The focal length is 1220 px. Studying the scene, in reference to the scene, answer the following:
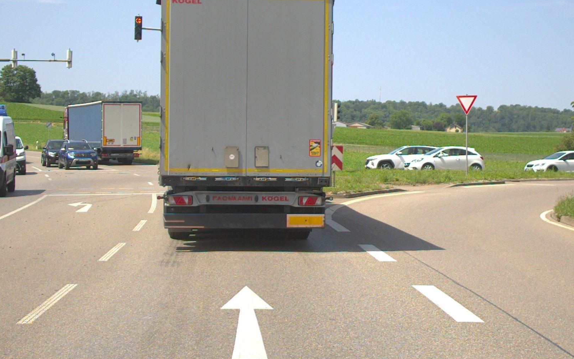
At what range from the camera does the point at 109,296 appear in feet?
41.6

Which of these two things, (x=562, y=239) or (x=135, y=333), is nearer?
(x=135, y=333)

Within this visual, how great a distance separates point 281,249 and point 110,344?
30.1 ft

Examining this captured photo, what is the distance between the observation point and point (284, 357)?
9077 millimetres

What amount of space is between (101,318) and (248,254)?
23.1ft

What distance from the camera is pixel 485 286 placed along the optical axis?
14068mm

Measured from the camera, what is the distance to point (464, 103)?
47067mm

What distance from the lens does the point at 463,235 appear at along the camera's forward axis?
73.8 ft

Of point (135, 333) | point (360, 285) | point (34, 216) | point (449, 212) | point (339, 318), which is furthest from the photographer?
point (449, 212)

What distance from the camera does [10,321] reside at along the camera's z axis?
10.8 meters

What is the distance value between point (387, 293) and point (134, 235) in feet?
29.1

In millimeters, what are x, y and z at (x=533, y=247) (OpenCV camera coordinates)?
(3964, 1093, 19713)

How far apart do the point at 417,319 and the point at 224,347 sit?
2.41 meters

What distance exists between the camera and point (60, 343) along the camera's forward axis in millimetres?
9700

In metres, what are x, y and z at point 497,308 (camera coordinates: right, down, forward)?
(2.07, 1.26, 12.02)

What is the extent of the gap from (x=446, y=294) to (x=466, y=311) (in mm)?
1353

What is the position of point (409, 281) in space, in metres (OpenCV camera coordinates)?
(1.45, 1.20, 14.45)

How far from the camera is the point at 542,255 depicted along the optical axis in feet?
60.0

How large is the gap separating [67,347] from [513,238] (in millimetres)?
13258

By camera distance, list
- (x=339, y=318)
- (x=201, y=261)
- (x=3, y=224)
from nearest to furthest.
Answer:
(x=339, y=318), (x=201, y=261), (x=3, y=224)

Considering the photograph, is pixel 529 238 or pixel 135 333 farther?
pixel 529 238

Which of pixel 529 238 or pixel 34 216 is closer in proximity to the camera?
pixel 529 238

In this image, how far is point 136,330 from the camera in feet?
34.4
